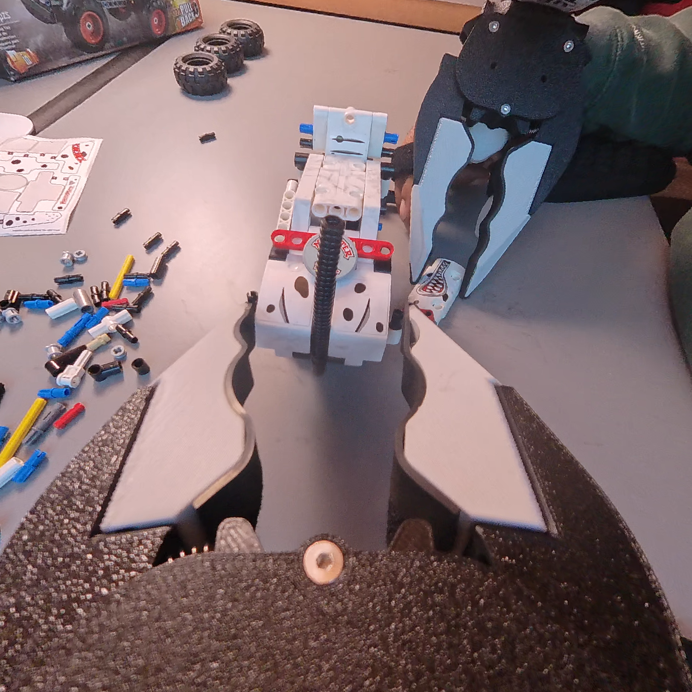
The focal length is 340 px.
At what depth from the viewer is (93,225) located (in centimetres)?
26.0

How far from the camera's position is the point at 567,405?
0.212 m

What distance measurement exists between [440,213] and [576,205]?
0.181m

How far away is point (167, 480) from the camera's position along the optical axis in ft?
0.220

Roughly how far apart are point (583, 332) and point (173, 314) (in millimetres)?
278

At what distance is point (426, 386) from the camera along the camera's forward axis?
0.095 meters

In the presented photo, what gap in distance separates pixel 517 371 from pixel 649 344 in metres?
0.102

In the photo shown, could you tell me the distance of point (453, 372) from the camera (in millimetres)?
99

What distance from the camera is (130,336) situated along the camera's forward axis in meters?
0.205

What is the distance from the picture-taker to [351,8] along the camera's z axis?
1.751 feet

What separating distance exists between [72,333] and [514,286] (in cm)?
30.0

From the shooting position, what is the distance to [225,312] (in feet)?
0.748

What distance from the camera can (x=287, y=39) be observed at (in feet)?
1.580

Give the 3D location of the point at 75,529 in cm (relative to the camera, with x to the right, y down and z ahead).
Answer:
(-4.7, 3.2, 5.8)

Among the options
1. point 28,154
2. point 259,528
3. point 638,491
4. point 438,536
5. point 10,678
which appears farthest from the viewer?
point 28,154

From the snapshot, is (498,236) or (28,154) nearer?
(498,236)

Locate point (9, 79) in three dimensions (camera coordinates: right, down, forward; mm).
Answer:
(-367, -291, 361)

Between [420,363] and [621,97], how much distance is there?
322 millimetres

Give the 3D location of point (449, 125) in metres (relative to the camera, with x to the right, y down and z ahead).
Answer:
(0.064, -0.137, 0.216)

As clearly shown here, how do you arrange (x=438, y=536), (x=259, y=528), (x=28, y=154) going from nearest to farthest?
(x=438, y=536) → (x=259, y=528) → (x=28, y=154)

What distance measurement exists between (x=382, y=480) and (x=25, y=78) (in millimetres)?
561

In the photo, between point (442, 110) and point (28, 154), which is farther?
point (28, 154)

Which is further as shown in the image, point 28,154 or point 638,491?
point 28,154
